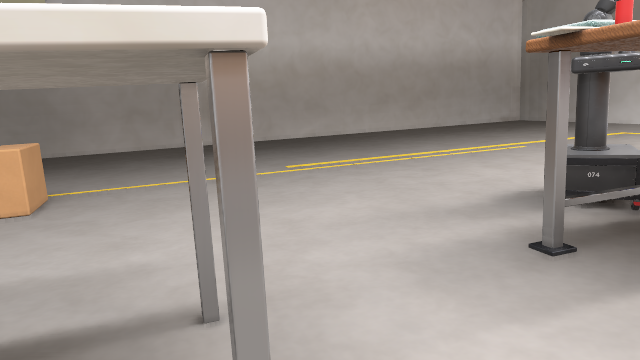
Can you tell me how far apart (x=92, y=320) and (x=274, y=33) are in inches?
276.02

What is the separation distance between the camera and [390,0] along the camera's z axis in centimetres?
844.4

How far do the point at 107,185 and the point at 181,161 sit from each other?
154.8cm

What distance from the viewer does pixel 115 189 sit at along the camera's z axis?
385.0cm

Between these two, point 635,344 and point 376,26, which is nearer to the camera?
point 635,344

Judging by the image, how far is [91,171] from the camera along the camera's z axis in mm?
5110

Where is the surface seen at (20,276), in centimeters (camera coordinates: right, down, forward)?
(-125.1, 40.3, 190.0)

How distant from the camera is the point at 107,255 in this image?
211.6 centimetres

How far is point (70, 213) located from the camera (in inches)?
119.59

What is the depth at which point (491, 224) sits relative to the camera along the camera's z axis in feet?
7.505

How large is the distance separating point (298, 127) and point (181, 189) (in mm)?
4675

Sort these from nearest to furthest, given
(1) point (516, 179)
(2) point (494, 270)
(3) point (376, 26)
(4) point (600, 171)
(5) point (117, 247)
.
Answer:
1. (2) point (494, 270)
2. (5) point (117, 247)
3. (4) point (600, 171)
4. (1) point (516, 179)
5. (3) point (376, 26)

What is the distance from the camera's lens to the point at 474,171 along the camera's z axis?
3.829 m

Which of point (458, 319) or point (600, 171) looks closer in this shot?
point (458, 319)

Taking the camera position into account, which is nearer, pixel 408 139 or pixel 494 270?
pixel 494 270

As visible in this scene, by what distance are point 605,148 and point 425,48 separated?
671.9cm

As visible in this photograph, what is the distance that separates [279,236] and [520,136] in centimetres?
525.9

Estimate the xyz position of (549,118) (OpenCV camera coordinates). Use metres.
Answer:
(0.903, -0.242, 1.790)

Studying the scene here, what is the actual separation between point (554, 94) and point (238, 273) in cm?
159.0

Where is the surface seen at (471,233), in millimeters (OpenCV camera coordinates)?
(719, 254, 2159)

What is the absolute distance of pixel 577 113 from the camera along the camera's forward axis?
8.548 ft

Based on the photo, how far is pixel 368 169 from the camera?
4.228 metres

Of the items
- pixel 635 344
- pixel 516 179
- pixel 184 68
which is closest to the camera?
pixel 184 68
